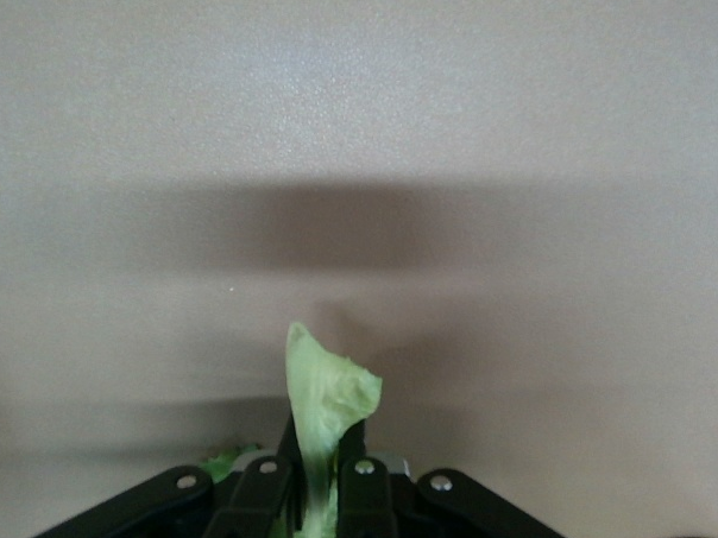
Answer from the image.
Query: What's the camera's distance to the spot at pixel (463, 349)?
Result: 16.1 centimetres
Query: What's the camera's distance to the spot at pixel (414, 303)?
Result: 15.7 centimetres
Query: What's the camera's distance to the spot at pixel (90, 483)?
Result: 17.1 centimetres
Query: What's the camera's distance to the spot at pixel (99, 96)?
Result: 14.2 centimetres
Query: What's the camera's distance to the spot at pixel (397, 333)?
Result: 15.9 centimetres
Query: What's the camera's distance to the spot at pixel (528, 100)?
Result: 14.3 centimetres
